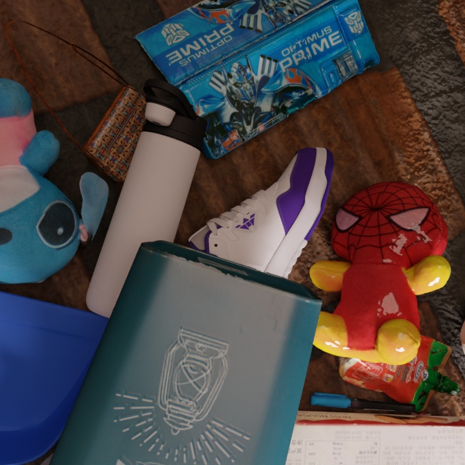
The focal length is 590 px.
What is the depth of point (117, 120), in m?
0.565
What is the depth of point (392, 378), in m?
0.664
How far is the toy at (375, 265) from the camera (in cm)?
64.1
